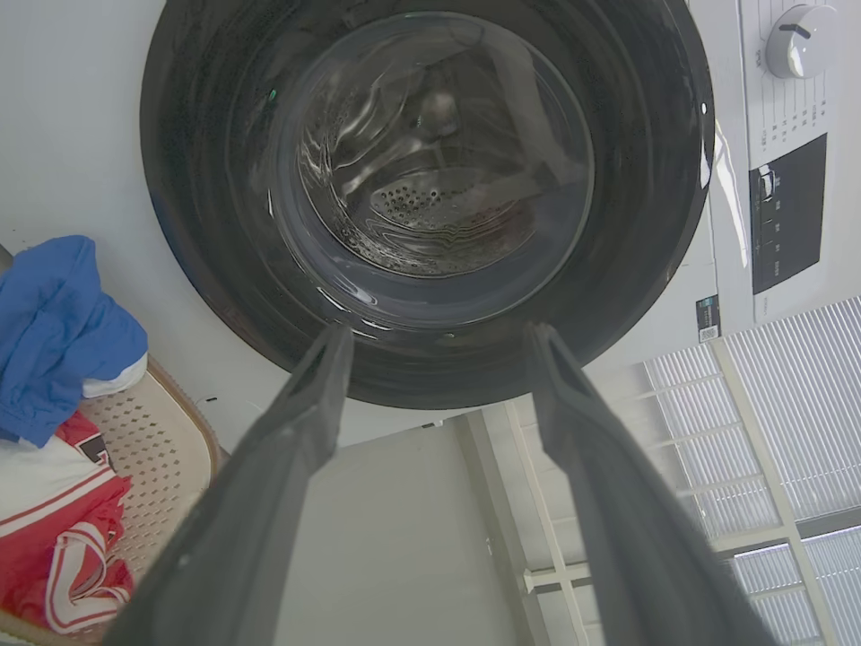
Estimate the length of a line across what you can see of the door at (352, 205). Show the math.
Physical size ≈ 49.7 cm
Endpoints: (154, 205), (702, 205)
Apparent size = 702 - 154 = 548 px
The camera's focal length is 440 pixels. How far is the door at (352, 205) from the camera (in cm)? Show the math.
Distance = focal length * physical size / apparent size = 440 * 49.7 / 548 = 39.9 cm
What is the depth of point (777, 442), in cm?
162.4
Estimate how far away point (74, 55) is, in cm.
36.2
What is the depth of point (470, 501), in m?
1.693
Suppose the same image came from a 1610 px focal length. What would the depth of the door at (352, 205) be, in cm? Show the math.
Distance = focal length * physical size / apparent size = 1610 * 49.7 / 548 = 146.0 cm
